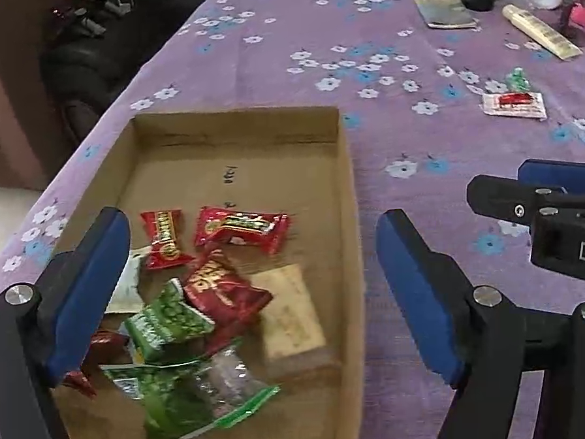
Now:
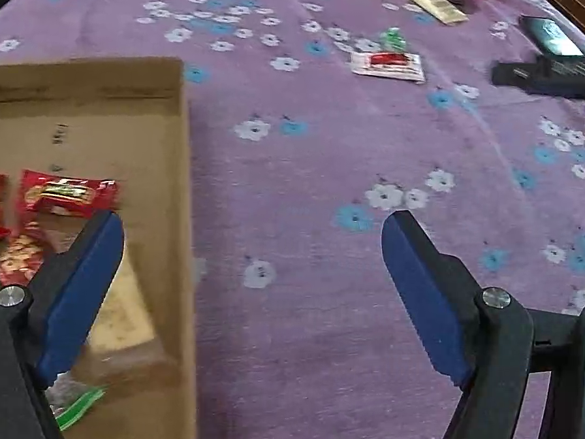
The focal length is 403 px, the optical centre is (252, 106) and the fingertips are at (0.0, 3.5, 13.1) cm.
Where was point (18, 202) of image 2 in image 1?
[197, 233]
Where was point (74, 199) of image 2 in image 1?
[253, 230]
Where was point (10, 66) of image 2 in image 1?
[178, 114]
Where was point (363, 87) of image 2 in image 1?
[495, 127]
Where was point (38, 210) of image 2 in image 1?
[218, 240]
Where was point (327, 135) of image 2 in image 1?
[466, 172]
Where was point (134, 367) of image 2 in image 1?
[305, 368]
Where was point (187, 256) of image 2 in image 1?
[354, 278]
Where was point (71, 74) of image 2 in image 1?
[235, 121]
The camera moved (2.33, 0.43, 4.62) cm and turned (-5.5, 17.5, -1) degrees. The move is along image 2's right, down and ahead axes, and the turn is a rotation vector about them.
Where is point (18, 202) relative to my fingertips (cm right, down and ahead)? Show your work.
In image 1: (197, 233)
Lens distortion: too large to triangulate
Estimated depth: about 22.3 cm
Right of the camera: about -15.1 cm
Down from the camera: about 6.2 cm
From the fingertips = (right, down, depth) - fingertips = (-15.1, 6.2, 22.3) - (0.0, 3.5, 13.1) = (-15.1, 2.7, 9.2) cm
Would closing now pinch that exact spot? no
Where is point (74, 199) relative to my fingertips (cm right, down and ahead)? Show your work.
In image 1: (253, 230)
Lens distortion: too large to triangulate
Estimated depth: about 21.9 cm
Right of the camera: about -10.7 cm
Down from the camera: about 5.6 cm
From the fingertips = (right, down, depth) - fingertips = (-10.7, 5.6, 21.9) - (0.0, 3.5, 13.1) = (-10.7, 2.1, 8.8) cm
Would closing now pinch that exact spot? no
